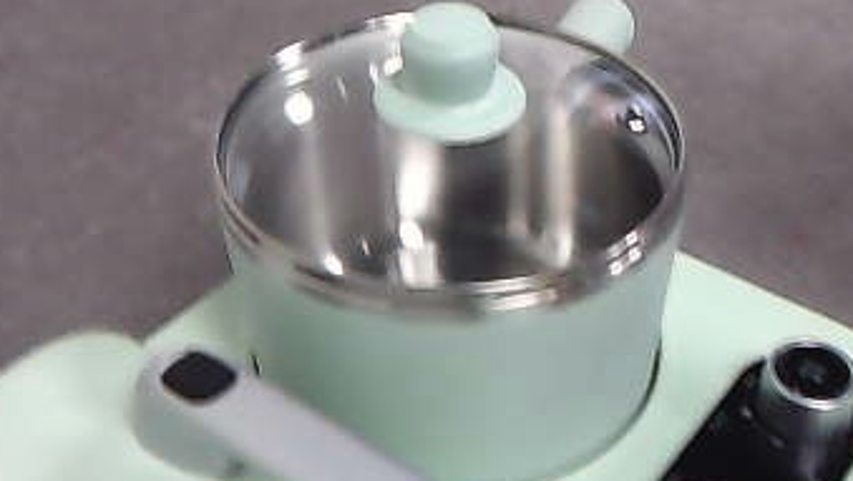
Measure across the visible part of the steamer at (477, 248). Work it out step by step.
Real size ≈ 14.0 cm
Opposite edges: (230, 248), (675, 248)
Size in pixels = 675 − 230 = 445 px
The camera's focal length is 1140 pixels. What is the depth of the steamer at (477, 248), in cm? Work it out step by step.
Distance = focal length × real size / size in pixels = 1140 × 14.0 / 445 = 35.9 cm
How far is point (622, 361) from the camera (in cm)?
37.8
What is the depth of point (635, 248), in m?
0.347
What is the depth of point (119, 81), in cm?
66.9
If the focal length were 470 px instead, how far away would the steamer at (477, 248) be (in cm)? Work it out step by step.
Distance = focal length × real size / size in pixels = 470 × 14.0 / 445 = 14.8 cm
